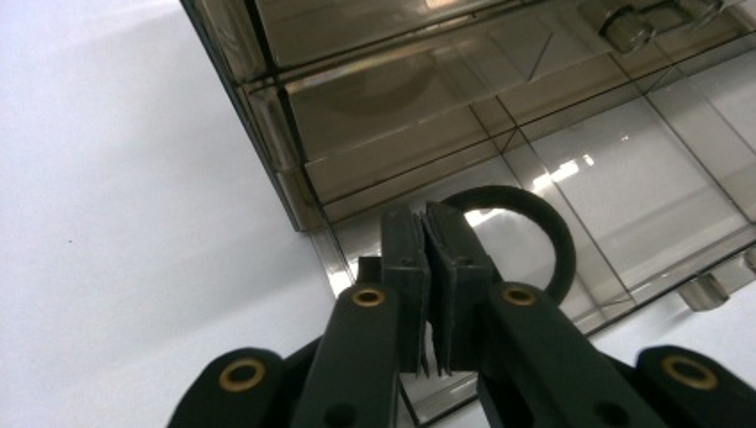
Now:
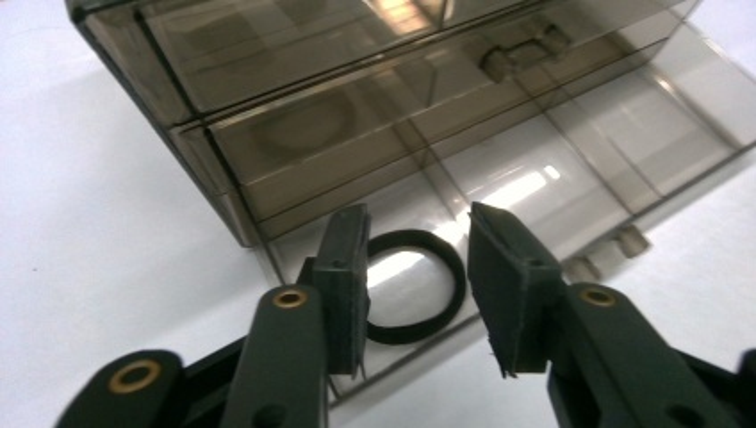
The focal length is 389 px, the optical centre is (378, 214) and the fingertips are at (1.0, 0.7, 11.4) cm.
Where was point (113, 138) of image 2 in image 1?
[155, 99]
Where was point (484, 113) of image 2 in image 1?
[570, 93]
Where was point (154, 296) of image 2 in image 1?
[197, 281]
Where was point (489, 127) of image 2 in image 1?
[582, 109]
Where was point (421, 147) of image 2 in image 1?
[505, 129]
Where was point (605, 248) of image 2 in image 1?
[728, 263]
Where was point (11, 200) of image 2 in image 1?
[47, 163]
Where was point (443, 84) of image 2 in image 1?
[549, 51]
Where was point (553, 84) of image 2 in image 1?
[665, 61]
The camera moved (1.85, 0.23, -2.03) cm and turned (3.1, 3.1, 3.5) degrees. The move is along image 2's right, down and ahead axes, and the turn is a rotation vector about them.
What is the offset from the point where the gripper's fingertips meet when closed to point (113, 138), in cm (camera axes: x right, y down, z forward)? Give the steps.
Match in image 1: (155, 99)
Lens distortion: small, but the point shifts too little to triangulate reliably
Depth by eye: about 17.7 cm
Right of the camera = (x - centre x) * depth / focal length = (113 - 378) * 17.7 / 389 = -12.1 cm
Down from the camera = (y - centre y) * depth / focal length = (138 - 214) * 17.7 / 389 = -3.5 cm
Offset = (right, down, depth) - fingertips = (-12.1, -3.5, 17.7) - (1.0, 0.7, 11.4) = (-13.1, -4.2, 6.3) cm
Between the fingers? no
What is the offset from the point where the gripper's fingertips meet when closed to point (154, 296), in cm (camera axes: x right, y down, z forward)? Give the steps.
Match in image 1: (197, 281)
Lens distortion: small
Corrected for the turn = (197, 281) rotated by (-3.1, -3.1, -3.5) degrees = (174, 317)
Parallax in y = 317 - 296 = 21 px
Pixels from centre = 317 - 214 = 103 px
Depth = (focal length * move down - pixels from centre * move ahead) / parallax = (389 * 0.23 - 103 * (-2.03)) / 21 = (89.47 - (-209.09)) / 21 = 298.56 / 21 = 14.2 cm
Right of the camera = (x - centre x) * depth / focal length = (154 - 378) * 14.2 / 389 = -8.2 cm
Down from the camera = (y - centre y) * depth / focal length = (296 - 214) * 14.2 / 389 = 3.0 cm
Offset = (right, down, depth) - fingertips = (-8.2, 3.0, 14.2) - (1.0, 0.7, 11.4) = (-9.2, 2.3, 2.8) cm
Between the fingers? no
